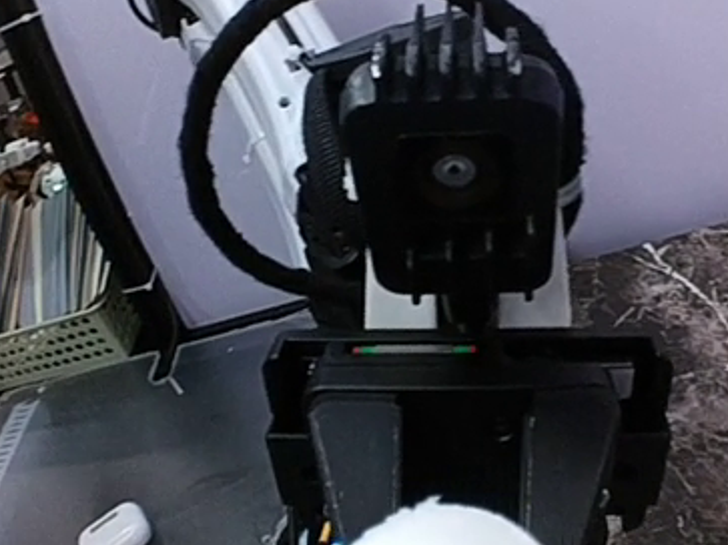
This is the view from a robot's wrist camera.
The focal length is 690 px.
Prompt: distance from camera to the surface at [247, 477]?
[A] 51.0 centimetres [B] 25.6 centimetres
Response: A

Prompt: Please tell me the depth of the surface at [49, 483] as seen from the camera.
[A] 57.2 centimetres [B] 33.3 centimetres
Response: A

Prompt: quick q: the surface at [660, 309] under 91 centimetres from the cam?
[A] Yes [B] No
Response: A

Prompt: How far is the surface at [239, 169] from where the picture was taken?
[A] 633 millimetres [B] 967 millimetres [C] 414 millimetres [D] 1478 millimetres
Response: A

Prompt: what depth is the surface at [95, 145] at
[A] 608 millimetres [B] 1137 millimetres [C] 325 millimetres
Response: A

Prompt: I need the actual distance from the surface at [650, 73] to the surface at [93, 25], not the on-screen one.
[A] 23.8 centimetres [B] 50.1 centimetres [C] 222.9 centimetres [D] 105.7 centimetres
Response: B

